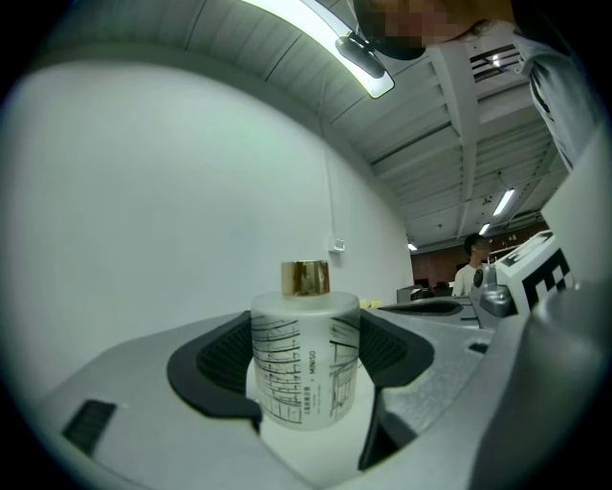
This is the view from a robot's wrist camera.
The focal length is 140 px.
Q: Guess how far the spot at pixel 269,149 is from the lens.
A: 611 millimeters
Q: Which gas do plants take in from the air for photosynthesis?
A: Plants take in carbon dioxide for photosynthesis.
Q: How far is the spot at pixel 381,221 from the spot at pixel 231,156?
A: 1369 millimeters
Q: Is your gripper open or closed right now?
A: Open, around a bottle
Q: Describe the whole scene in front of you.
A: A frosted bottle with a shiny metallic top stands between dark gripper fingers, on a white surface. Behind it is a plain pale wall under a ceiling with bright strip lights. On the right, one person leans in close to the camera and another is visible farther back in the room.
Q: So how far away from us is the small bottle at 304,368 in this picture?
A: 59 millimeters
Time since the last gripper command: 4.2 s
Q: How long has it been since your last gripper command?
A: It has been 4.2 seconds since my last gripper command.
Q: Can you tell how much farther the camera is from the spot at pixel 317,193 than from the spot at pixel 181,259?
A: 441 millimeters
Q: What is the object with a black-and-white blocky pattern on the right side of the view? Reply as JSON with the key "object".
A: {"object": "white block with a black-and-white fiducial marker"}
